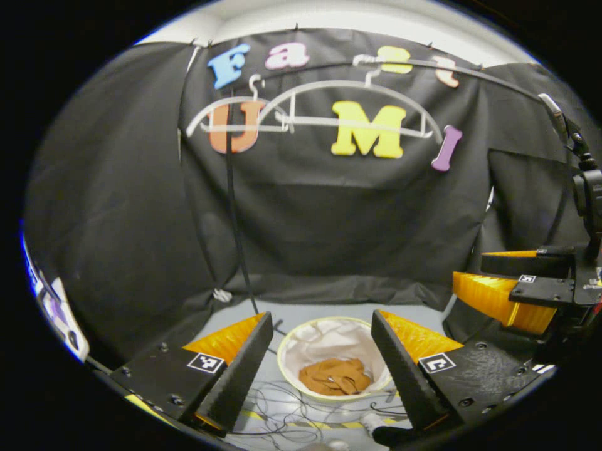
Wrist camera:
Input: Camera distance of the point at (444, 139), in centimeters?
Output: The camera is 67.7 cm from the point at (444, 139).
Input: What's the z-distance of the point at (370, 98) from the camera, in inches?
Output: Roughly 27.4 in.
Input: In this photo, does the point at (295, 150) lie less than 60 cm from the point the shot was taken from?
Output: Nope
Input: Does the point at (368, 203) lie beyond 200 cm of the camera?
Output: Nope
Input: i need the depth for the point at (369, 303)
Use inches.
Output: Somewhere near 47.2 in.
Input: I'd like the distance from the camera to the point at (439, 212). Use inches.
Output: It's about 33.6 in away.
